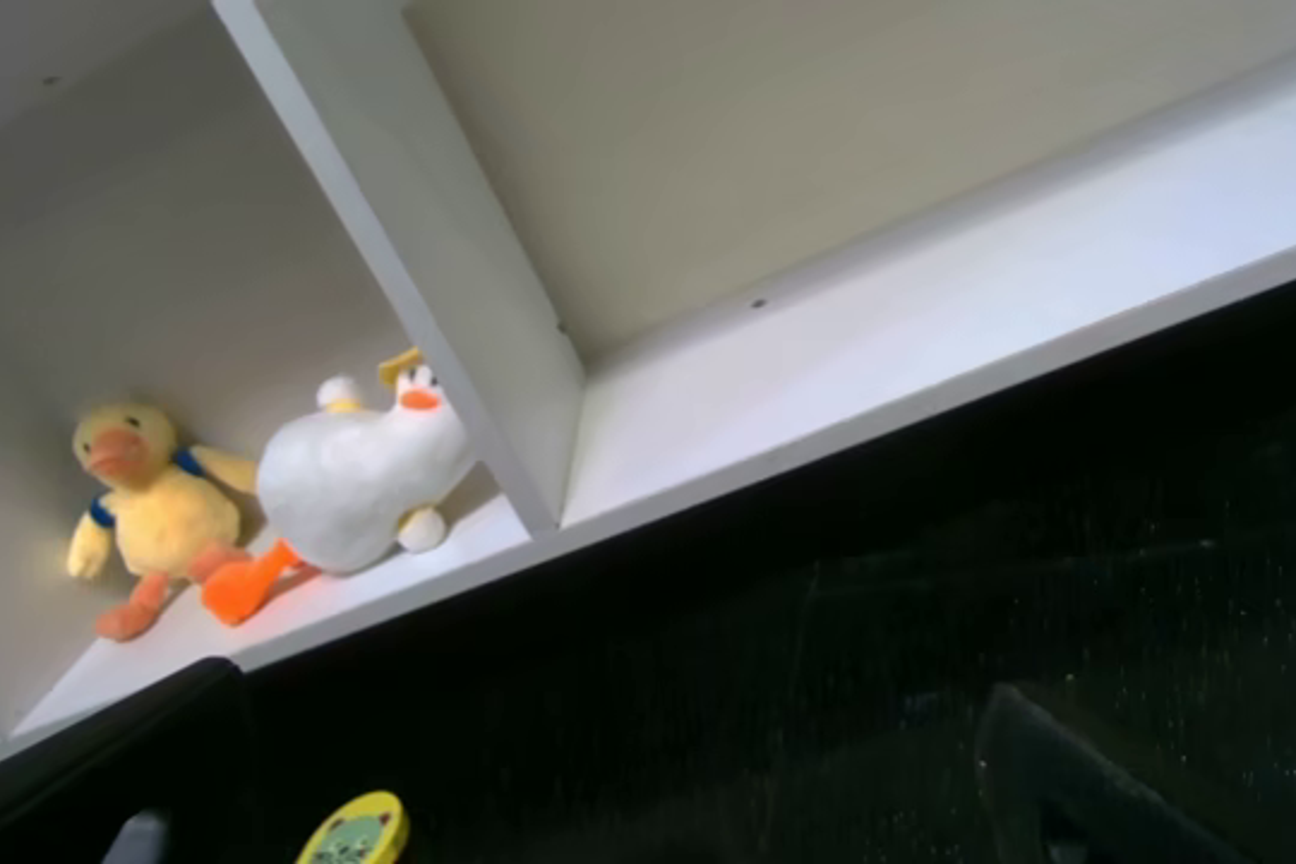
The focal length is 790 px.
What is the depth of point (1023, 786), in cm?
8.9
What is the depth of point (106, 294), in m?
0.45
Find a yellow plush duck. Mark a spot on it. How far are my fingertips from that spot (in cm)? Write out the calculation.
Where the fingertips would meet: pixel (627, 681), depth ≈ 9.9 cm
Yellow plush duck: pixel (166, 514), depth ≈ 44.3 cm
Forward = object depth − fingertip depth = 44.3 − 9.9 = 34.4 cm
Right of the fingertips ≈ -26.0 cm
Down from the fingertips ≈ 1.2 cm
Straight-line distance = √(forward² + right² + down²) = √(34.4² + (-26.0)² + 1.2²) = 43.1 cm
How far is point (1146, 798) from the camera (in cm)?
7.2
